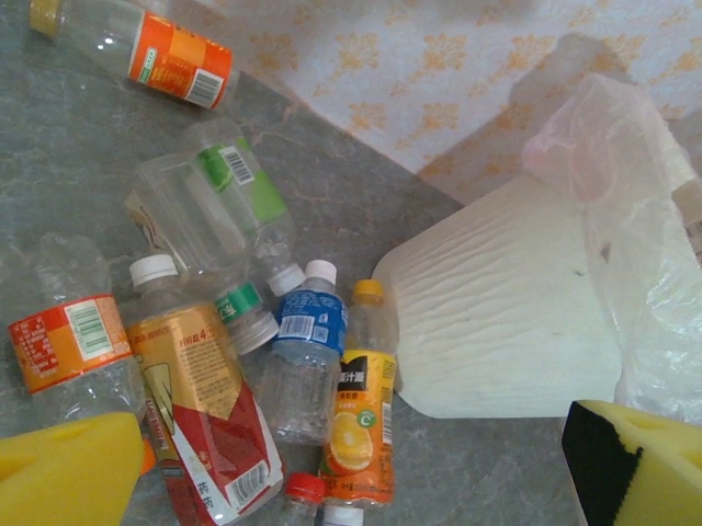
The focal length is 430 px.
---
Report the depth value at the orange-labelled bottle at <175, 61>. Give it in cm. 36.2
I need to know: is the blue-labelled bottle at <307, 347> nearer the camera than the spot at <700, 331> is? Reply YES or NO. NO.
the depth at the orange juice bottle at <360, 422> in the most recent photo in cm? 36.3
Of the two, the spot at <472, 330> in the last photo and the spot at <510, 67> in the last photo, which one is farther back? spot at <510, 67> in the last photo
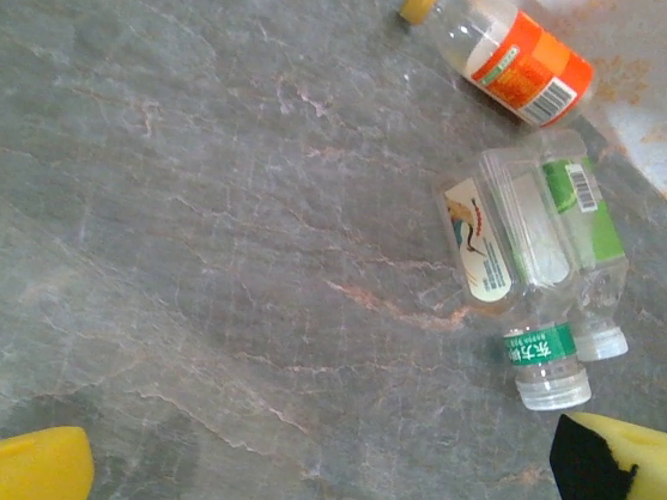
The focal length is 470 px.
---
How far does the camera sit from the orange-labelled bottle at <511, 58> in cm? 35.1
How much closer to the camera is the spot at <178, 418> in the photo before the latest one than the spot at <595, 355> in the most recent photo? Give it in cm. 5.5
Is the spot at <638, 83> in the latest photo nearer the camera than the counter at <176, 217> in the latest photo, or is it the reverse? counter at <176, 217> in the latest photo
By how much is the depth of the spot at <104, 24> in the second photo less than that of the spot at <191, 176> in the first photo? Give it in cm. 7.9
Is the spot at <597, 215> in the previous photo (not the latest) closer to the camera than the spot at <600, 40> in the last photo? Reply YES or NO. YES.
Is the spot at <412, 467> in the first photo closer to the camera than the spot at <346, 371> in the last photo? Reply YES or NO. NO.
